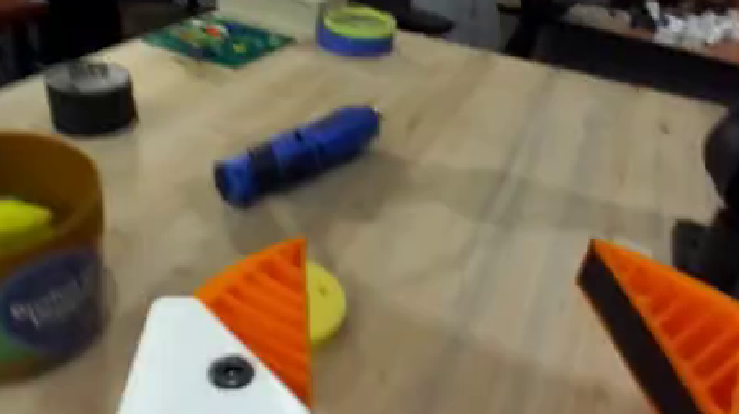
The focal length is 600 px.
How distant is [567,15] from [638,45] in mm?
199

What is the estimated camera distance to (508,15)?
1764 mm

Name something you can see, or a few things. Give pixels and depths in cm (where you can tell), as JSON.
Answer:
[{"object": "yellow ring", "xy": [325, 301]}, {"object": "screwdriver", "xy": [299, 153], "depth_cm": 54.1}]

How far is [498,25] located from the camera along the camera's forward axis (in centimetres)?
170.6

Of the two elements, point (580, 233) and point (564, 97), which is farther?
point (564, 97)

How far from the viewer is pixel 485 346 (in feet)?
1.370

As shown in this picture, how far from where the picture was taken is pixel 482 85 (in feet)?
2.776

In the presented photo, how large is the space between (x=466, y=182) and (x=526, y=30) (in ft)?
4.246

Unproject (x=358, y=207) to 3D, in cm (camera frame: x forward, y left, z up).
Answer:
(54.2, 1.1, 0.0)

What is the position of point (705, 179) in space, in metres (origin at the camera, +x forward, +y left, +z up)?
(0.686, -0.359, 0.029)

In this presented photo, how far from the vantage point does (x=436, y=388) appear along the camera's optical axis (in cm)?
37.8

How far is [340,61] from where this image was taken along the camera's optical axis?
86.0 cm

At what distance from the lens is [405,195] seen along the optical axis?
57.0 cm

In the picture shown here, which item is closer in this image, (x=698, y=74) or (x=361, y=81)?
(x=361, y=81)

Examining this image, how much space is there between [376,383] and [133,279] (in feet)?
0.625

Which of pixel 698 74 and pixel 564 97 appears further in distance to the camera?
pixel 698 74

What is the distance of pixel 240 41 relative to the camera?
0.867m

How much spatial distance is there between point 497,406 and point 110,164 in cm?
40.0
